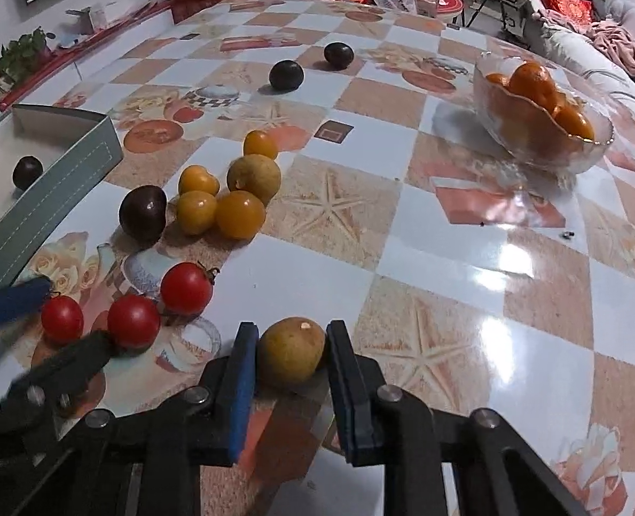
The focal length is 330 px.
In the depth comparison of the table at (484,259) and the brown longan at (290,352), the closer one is the brown longan.
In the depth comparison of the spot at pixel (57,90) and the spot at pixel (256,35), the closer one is the spot at pixel (256,35).
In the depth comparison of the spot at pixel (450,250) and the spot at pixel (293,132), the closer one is the spot at pixel (450,250).
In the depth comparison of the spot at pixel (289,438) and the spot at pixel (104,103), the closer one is the spot at pixel (289,438).
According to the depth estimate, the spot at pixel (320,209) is 7 inches from the camera.
